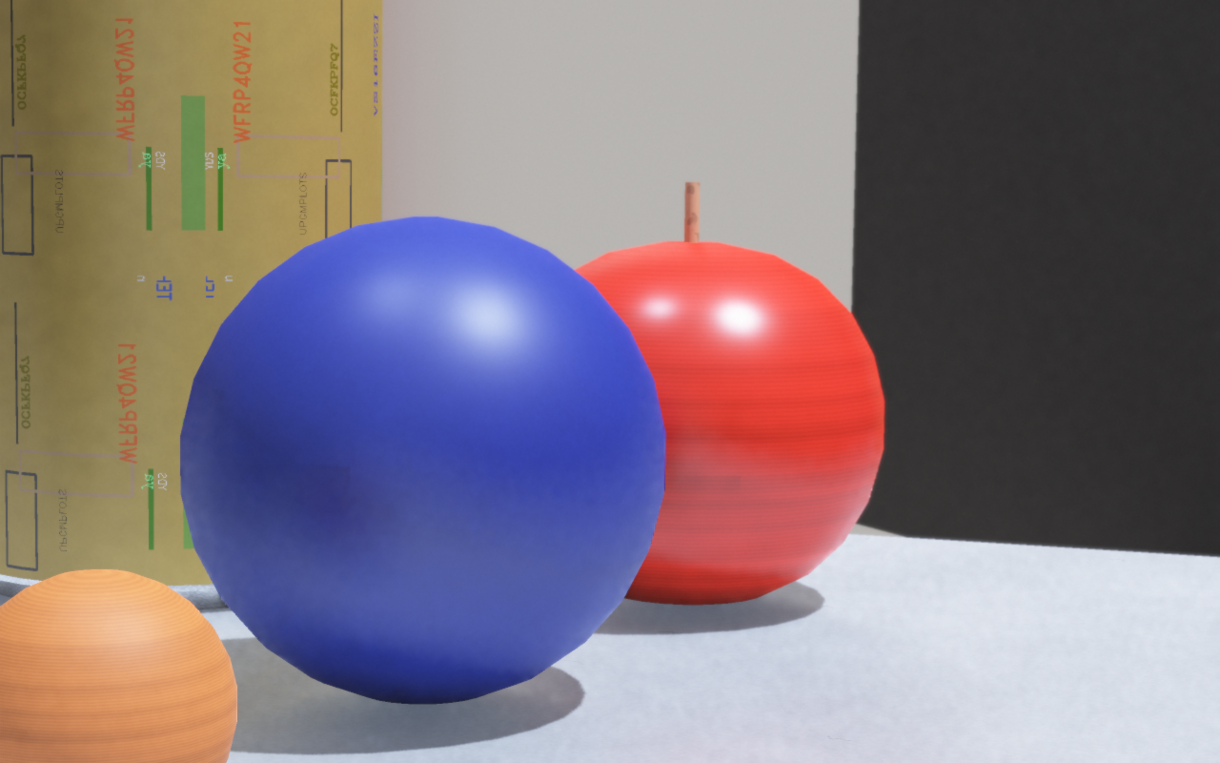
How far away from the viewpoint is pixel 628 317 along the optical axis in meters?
0.341

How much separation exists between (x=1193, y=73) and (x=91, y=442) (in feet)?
14.809

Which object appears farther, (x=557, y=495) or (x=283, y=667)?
(x=283, y=667)

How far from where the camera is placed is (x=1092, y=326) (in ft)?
16.155

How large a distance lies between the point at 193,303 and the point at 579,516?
0.338 feet

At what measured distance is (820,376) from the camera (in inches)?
13.48

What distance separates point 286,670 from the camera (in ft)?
1.033

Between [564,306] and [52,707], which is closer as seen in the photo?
[52,707]

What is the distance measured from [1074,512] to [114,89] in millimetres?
4815

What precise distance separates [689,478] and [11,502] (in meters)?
0.113

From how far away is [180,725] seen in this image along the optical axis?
0.724 ft

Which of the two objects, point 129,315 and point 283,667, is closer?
point 283,667

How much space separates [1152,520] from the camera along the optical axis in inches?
187.67

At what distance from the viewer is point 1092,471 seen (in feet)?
16.209

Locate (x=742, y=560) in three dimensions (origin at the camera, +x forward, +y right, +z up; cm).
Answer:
(34.4, 2.1, -2.9)

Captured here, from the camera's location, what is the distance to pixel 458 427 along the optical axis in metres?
0.264

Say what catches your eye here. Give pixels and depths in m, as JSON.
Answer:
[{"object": "ball", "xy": [422, 460], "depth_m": 0.263}]

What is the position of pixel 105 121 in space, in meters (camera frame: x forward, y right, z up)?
(0.343, -0.081, 0.042)
